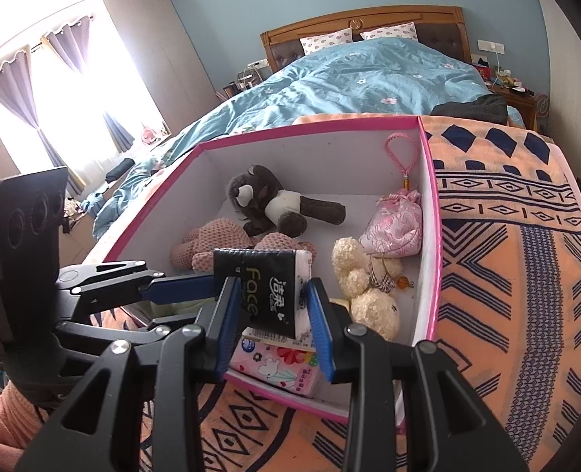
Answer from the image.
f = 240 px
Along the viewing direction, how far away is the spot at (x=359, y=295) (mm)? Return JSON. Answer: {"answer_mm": 169}
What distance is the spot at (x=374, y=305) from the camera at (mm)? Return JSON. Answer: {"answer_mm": 150}
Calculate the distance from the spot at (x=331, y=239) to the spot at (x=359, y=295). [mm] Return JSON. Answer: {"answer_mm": 102}
